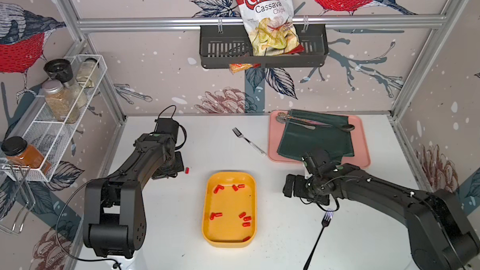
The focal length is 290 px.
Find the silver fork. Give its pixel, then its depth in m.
(262, 152), 1.101 m
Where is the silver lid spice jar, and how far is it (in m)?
(58, 98), 0.722 m
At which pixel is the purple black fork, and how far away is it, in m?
(327, 217), 0.928 m
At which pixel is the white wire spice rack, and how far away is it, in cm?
(34, 157), 63.8 cm
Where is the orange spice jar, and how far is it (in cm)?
(16, 149), 59.5 cm
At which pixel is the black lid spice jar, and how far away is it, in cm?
(60, 69), 74.8 cm
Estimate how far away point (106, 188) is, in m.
0.531
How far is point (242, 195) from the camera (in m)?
0.979
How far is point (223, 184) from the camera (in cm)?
101.1
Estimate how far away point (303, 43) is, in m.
0.962
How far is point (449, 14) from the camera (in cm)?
91.1
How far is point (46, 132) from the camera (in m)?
0.763
